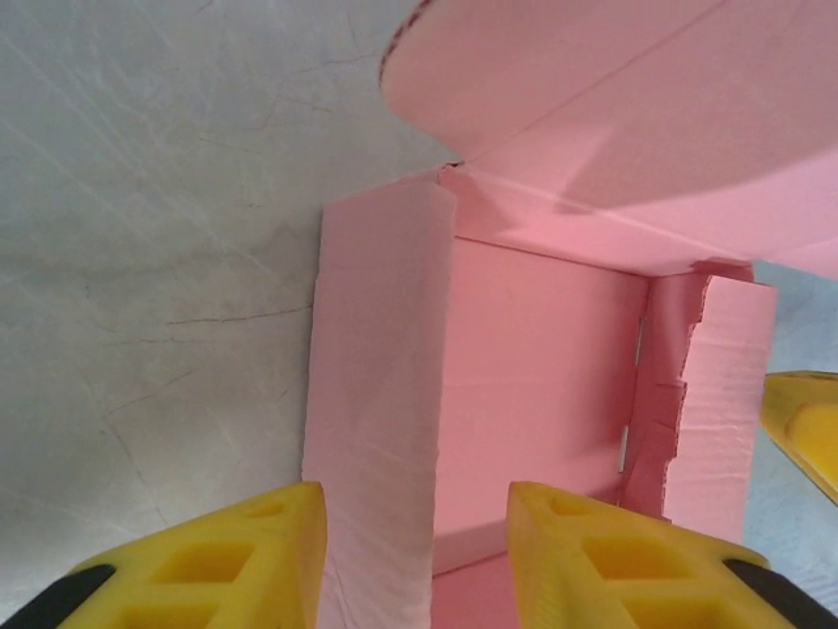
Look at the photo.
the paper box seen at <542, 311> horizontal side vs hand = Right.
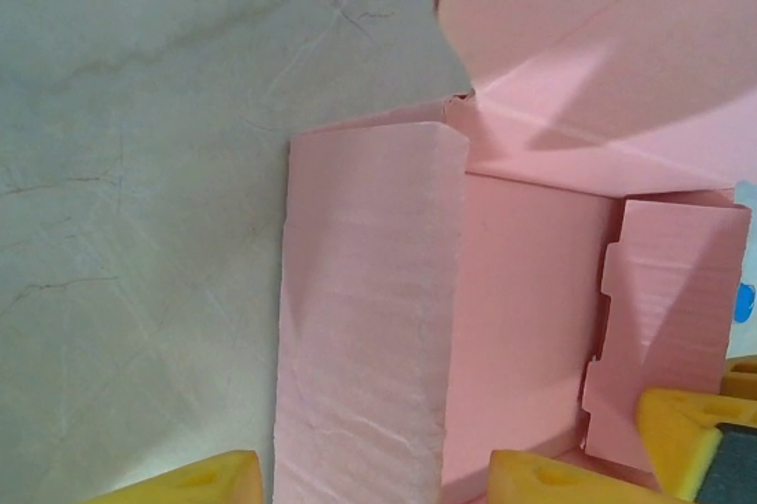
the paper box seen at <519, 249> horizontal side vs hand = Right.
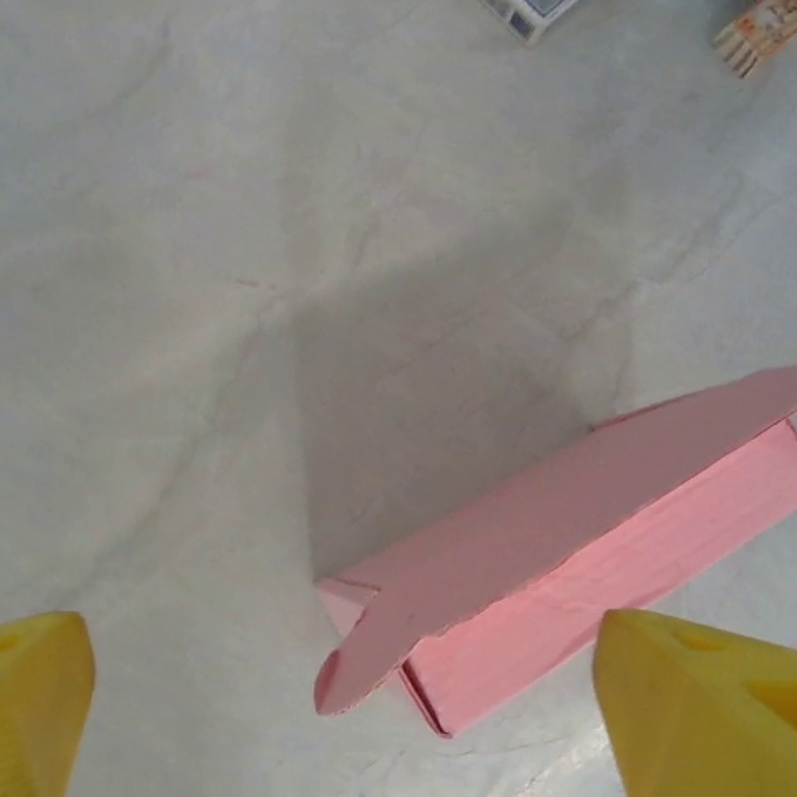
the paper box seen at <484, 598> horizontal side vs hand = Right.
